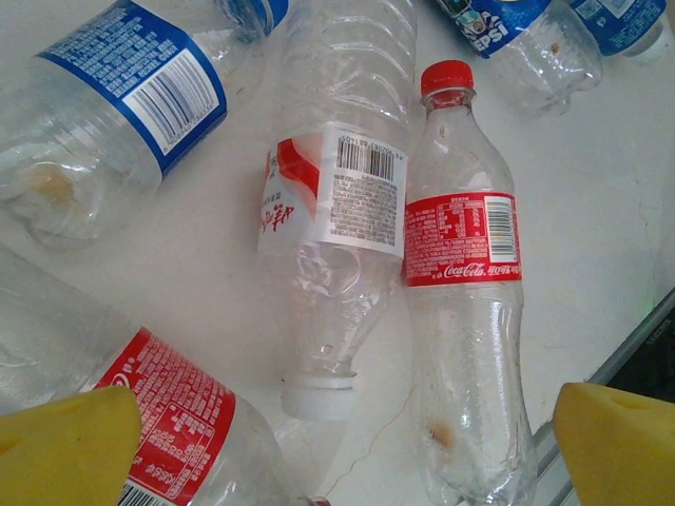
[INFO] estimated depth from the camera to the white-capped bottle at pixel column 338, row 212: 17 centimetres.
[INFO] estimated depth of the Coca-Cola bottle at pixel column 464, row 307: 20 centimetres.
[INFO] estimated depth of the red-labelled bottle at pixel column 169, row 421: 13 centimetres.
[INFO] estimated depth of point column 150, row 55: 14 centimetres.
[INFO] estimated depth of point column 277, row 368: 21 centimetres.
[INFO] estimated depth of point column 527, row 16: 26 centimetres.
